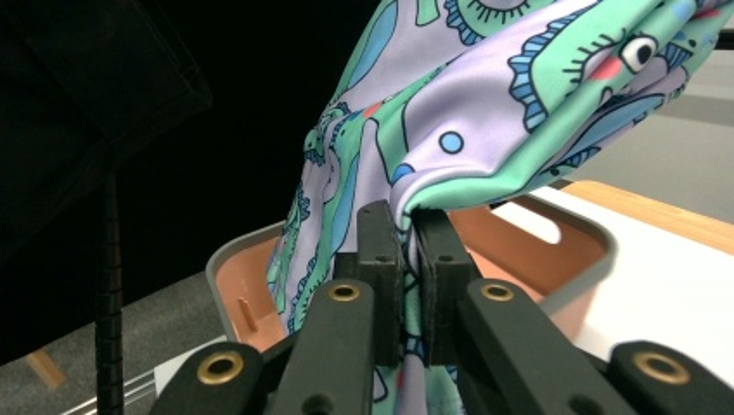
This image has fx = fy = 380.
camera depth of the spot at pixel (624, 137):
1.33 m
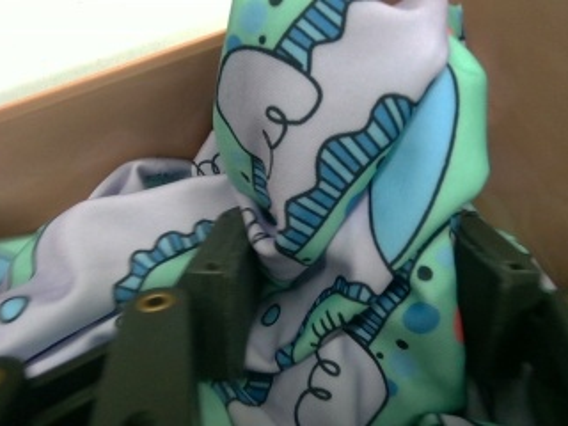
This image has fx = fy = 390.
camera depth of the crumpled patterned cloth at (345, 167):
0.07 m
